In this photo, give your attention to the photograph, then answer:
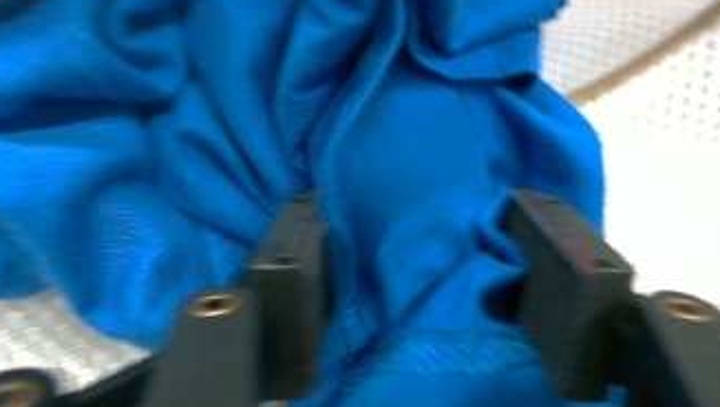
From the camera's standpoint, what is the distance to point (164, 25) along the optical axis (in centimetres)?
10.1

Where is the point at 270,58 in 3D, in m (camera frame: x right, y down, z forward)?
(-0.018, -0.030, 0.099)

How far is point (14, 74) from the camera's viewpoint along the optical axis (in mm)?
91

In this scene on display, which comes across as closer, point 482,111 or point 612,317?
point 612,317

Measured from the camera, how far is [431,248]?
8.9 centimetres

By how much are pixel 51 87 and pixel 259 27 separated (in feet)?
0.136

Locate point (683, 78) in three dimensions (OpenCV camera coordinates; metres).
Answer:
(0.118, -0.045, 0.170)

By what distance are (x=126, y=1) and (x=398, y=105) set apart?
0.190 feet

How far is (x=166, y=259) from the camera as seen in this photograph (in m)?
0.091

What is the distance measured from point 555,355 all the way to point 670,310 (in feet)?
0.057

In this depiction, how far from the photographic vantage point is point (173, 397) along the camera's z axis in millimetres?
53

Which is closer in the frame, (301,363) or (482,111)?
(301,363)

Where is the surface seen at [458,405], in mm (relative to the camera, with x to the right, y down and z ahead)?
(16, 34, 79)

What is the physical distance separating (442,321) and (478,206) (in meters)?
0.024

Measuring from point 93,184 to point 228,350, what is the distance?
0.172ft

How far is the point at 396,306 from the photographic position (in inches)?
3.37

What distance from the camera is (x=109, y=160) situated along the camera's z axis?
0.094m

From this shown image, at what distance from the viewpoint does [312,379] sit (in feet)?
0.245

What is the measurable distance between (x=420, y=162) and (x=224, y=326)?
0.163ft

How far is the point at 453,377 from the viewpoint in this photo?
3.13 inches
